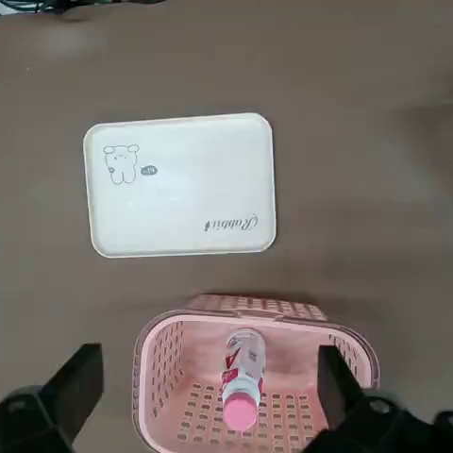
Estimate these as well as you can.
How far is the fingertip position from the cap?
a) 0.306 m b) 0.540 m
a) 0.306 m

What distance along the pointing axis separates the jaws from the bottle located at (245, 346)?
a) 0.361 m b) 0.211 m
a) 0.361 m

In order to align with the bottle, should the arm translate left or right?
a) left b) right
b) right

